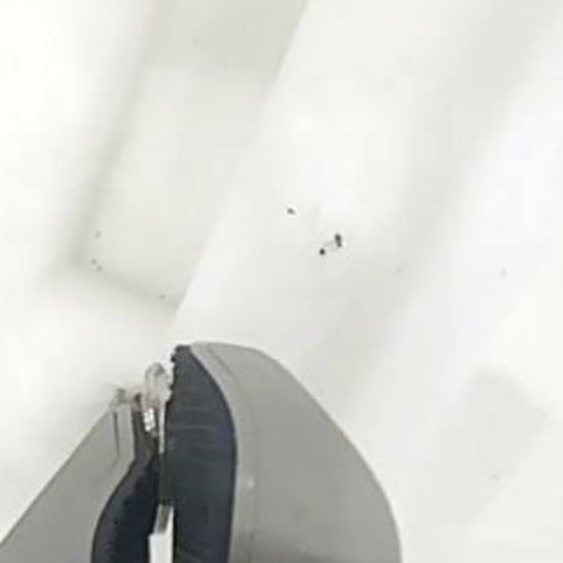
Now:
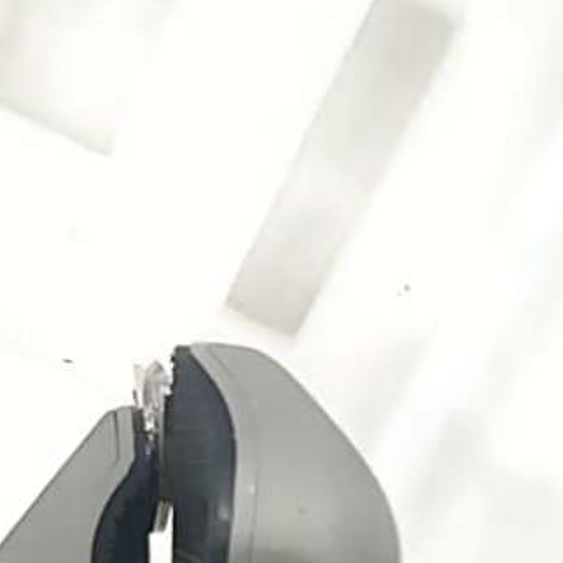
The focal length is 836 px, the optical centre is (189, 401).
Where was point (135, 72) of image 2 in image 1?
out of view
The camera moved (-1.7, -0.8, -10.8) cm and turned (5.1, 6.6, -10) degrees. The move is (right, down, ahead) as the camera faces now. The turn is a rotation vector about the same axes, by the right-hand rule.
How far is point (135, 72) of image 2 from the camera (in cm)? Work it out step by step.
Same point in image 1: out of view, so can't triangulate
Estimated depth ≈ 23.1 cm
